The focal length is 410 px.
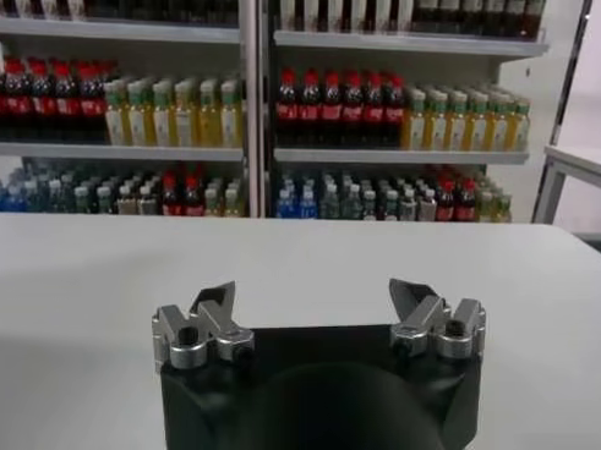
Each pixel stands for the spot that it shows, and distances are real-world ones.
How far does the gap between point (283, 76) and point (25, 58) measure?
100.1cm

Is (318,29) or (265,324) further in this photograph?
(318,29)

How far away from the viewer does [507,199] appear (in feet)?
4.601

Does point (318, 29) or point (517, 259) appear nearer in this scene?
point (517, 259)

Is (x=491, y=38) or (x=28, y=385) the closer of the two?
(x=28, y=385)

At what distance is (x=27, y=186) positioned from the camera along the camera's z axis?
138.6 centimetres

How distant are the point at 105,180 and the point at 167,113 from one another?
408 mm

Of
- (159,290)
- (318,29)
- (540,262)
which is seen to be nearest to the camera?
(159,290)

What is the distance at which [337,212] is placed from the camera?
4.671ft

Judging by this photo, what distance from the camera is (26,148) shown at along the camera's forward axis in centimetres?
131.3

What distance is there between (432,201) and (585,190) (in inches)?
48.58

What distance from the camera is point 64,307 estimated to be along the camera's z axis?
371 millimetres

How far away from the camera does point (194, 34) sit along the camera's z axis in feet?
4.075

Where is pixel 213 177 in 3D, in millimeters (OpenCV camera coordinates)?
(-329, -179, 1571)

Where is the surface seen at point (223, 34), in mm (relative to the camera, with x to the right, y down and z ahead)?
(-232, -577, 1248)

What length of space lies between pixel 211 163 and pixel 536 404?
1.440m

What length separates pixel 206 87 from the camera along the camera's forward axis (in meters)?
1.316

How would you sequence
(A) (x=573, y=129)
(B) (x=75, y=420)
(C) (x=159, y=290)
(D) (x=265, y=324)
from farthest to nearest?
(A) (x=573, y=129) → (C) (x=159, y=290) → (D) (x=265, y=324) → (B) (x=75, y=420)

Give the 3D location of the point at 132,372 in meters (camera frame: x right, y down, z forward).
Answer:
(-0.120, 0.106, 0.296)

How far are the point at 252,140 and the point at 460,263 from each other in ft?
2.916

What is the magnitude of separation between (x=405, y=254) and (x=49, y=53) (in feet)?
5.344

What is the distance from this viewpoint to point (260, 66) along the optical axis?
3.822 feet

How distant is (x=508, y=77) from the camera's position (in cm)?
153.7
